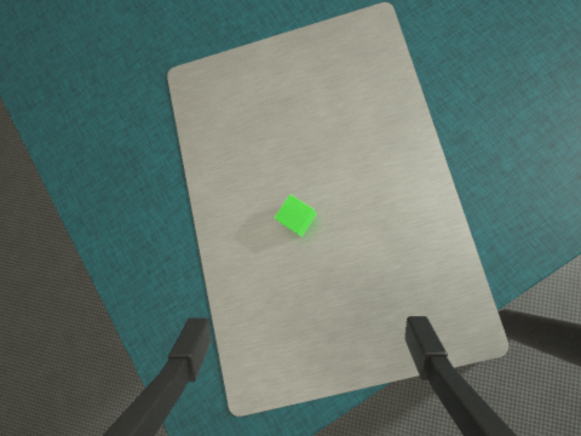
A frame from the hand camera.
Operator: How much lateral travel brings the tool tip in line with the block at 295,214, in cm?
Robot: 1.2 cm to the left
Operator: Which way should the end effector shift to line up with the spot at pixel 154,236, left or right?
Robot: Left
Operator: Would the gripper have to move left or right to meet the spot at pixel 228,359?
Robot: Left
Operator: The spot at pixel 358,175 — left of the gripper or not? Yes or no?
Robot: No
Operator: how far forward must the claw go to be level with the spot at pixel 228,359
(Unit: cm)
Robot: 19.9 cm
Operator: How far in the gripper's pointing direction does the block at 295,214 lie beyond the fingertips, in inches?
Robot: 9.4 in
